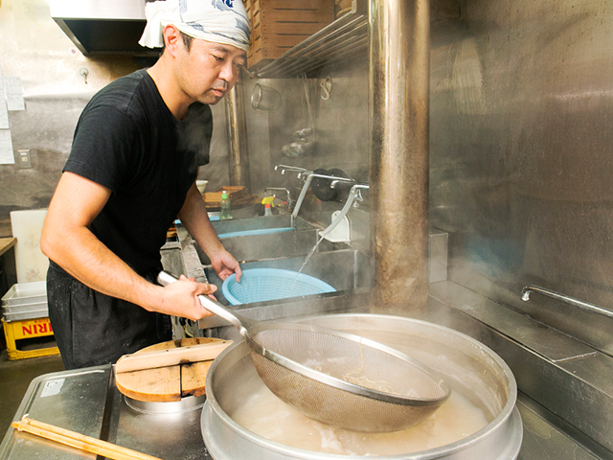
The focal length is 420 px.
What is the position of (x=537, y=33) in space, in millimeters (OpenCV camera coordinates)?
(702, -597, 1274)

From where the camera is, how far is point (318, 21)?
2.76 meters

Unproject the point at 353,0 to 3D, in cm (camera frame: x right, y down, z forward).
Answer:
(19, -93, 171)

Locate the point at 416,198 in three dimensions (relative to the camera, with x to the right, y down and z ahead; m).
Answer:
(0.31, -0.09, 1.19)

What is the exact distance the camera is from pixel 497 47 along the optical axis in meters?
1.44

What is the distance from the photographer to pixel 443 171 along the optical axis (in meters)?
1.78

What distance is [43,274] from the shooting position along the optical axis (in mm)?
4348

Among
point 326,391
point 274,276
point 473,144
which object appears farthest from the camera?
point 274,276

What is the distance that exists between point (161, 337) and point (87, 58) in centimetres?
388

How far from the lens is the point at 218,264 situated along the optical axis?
180 centimetres

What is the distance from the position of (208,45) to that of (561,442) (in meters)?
1.38

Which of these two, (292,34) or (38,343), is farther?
(38,343)

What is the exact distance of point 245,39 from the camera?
1.34 metres

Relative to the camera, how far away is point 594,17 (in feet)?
3.57

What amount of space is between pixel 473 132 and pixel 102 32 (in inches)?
135

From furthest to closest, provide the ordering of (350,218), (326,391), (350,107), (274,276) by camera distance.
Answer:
(350,107), (350,218), (274,276), (326,391)

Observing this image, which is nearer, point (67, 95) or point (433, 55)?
point (433, 55)

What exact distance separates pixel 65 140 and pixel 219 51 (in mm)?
3947

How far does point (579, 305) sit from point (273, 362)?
0.77 metres

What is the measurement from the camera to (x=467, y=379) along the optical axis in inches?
36.7

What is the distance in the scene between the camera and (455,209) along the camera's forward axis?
1743 millimetres

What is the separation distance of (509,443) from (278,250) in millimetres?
2181

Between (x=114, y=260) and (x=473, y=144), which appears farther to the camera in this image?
(x=473, y=144)
